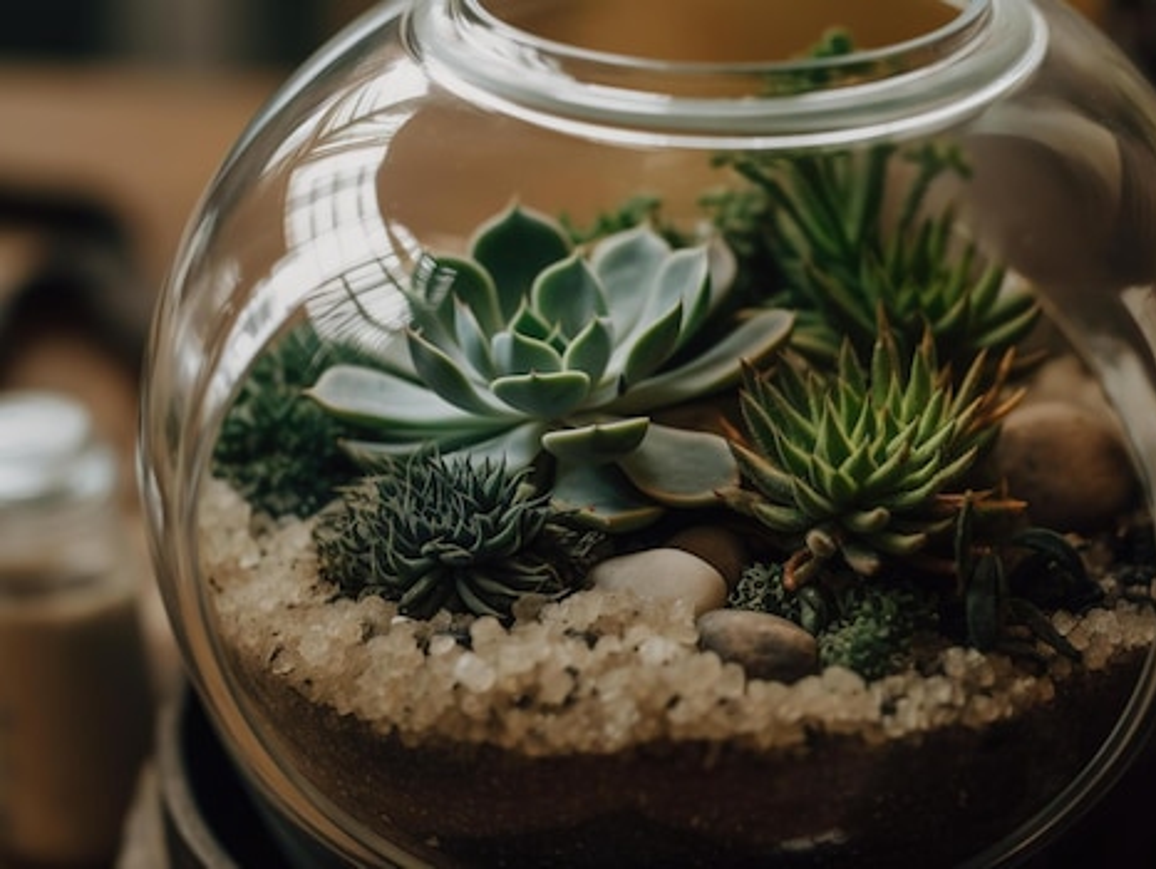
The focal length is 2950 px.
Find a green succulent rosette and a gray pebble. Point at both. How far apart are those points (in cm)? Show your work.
Green succulent rosette: pixel (561, 363), depth ≈ 59.8 cm
Gray pebble: pixel (760, 644), depth ≈ 57.7 cm
Gap in the image plane ≈ 6.9 cm
Depth gap = 59.8 - 57.7 = 2.1 cm
Total distance = √(gap in the image plane² + depth gap²) = √(6.9² + 2.1²) = 7.2 cm
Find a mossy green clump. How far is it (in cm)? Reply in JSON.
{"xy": [452, 540], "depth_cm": 58.2}
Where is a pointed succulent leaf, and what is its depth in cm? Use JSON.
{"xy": [710, 363], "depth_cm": 61.3}
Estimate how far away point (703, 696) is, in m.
0.572
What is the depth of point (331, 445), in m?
0.637
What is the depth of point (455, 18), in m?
0.620
